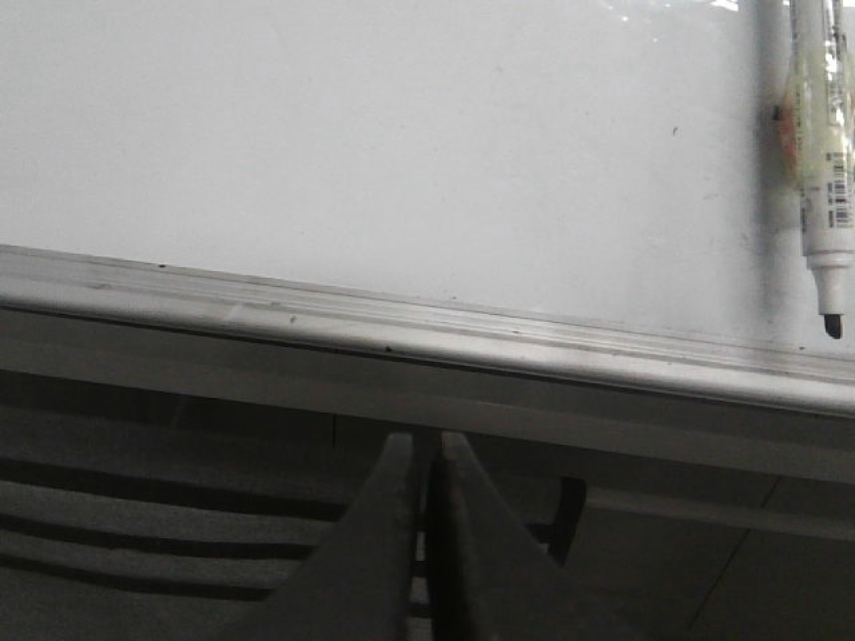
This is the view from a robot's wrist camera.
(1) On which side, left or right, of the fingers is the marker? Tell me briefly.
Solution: Hmm, right.
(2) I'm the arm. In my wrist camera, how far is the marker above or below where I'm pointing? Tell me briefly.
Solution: Around 5.4 cm up, I think.
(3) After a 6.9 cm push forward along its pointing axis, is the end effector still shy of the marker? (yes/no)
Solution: Yes.
